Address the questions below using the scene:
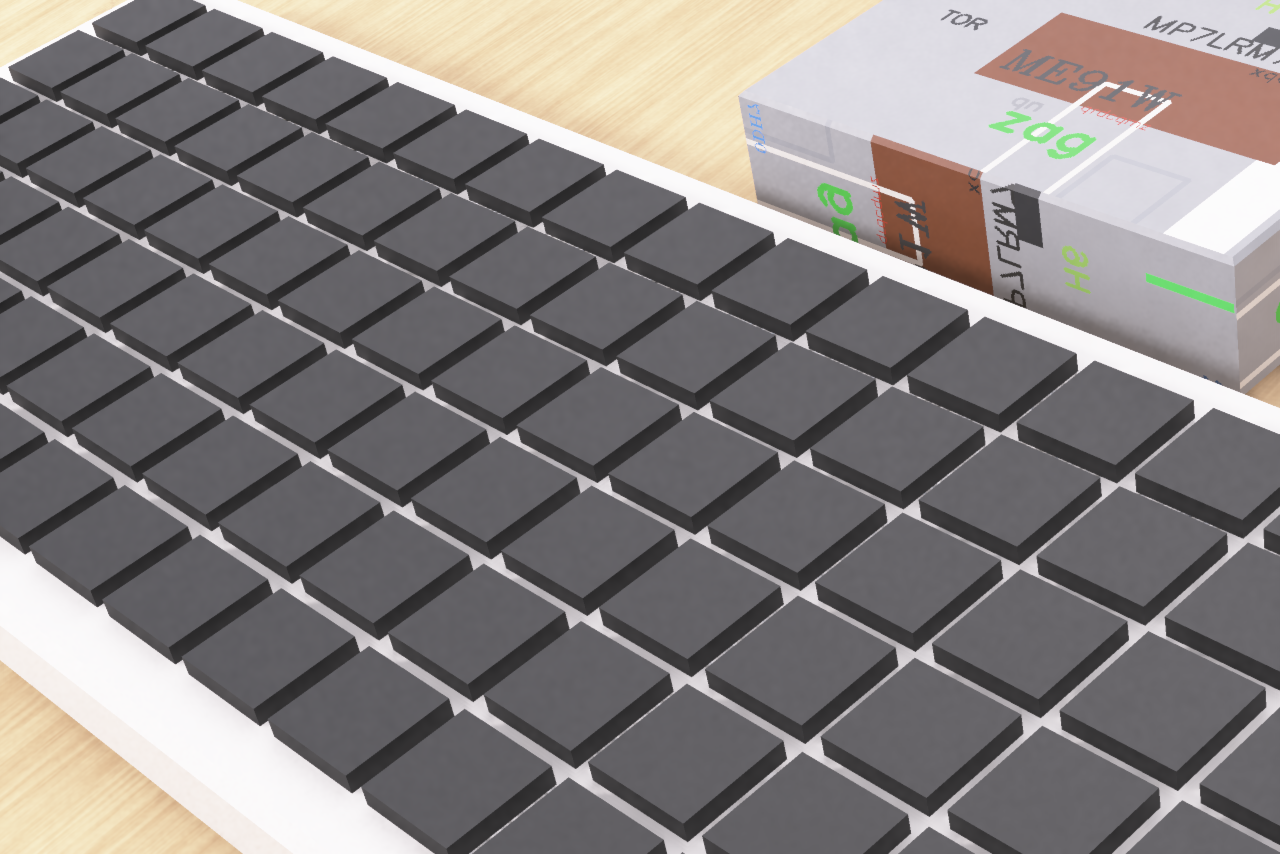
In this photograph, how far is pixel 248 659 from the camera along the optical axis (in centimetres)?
30.7

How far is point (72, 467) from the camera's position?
348 mm

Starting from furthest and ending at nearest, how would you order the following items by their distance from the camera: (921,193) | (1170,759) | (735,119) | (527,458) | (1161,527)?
(735,119) → (921,193) → (527,458) → (1161,527) → (1170,759)

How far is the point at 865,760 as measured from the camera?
273 mm

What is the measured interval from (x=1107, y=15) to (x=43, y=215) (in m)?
0.18

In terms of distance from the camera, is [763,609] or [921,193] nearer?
[763,609]

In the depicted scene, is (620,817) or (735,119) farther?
(735,119)

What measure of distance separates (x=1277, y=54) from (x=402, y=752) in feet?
0.56

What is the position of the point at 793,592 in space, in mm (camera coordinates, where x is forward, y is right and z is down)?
(303, 19, 20)

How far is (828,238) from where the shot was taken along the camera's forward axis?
366mm

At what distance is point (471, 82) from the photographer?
45.6cm

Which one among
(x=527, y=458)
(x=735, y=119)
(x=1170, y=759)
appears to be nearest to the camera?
(x=1170, y=759)

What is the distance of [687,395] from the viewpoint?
337mm

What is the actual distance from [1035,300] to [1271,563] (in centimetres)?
8.2

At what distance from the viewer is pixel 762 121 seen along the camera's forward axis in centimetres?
38.6

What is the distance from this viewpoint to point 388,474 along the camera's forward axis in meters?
0.33

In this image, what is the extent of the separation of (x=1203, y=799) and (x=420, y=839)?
0.09m

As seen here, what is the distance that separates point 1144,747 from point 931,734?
0.02 meters

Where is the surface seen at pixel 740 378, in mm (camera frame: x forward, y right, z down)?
(336, 14, -7)

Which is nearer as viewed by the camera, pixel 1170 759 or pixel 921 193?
pixel 1170 759

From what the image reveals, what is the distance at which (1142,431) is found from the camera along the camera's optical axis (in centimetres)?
31.1

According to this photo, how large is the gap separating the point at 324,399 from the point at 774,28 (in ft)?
0.46

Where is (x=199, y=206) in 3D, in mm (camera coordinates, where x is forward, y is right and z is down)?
(402, -72, -36)
